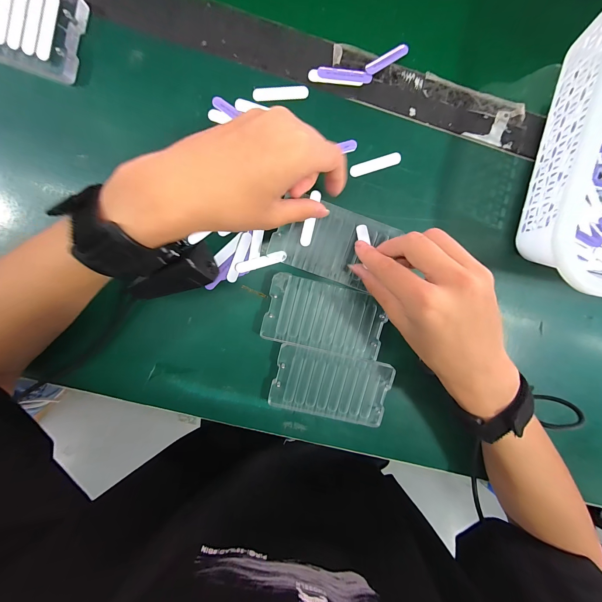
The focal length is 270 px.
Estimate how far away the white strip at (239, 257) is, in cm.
26.9
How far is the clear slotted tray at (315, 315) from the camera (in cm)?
27.6
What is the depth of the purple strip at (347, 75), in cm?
25.2
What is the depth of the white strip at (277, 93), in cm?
25.3
